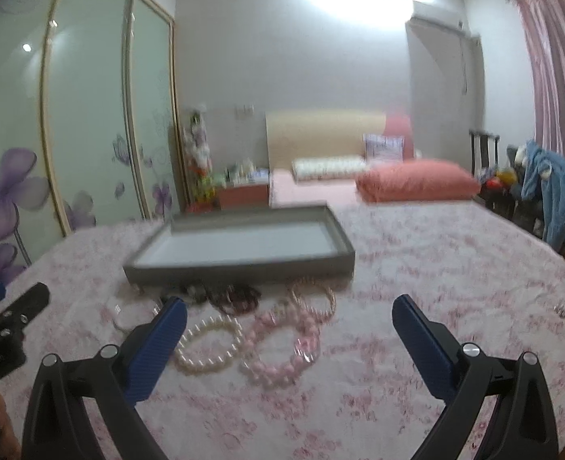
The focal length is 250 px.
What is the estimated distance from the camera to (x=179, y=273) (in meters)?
0.31

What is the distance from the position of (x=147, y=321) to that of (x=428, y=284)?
1.160 feet

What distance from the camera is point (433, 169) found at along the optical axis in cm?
124.0

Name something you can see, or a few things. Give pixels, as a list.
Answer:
- white pearl bracelet [207,342]

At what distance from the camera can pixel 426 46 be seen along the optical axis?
1864 millimetres

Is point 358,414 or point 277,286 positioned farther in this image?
point 277,286

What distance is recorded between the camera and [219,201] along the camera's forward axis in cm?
225.3

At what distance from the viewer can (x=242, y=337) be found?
0.23 metres

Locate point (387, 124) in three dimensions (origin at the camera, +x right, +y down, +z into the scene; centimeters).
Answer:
(104.8, -105.8, 217.1)

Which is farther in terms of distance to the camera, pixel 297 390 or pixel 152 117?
pixel 152 117

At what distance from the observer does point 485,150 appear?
186.4cm

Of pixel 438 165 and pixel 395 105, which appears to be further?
pixel 395 105

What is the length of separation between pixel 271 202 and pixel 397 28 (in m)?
2.38

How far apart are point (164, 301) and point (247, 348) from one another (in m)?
0.13

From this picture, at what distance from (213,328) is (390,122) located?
2532 mm

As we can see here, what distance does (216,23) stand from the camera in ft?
5.84

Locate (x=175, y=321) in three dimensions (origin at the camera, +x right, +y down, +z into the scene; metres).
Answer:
(-0.045, 0.038, 0.093)

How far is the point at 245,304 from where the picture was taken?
27.9 centimetres
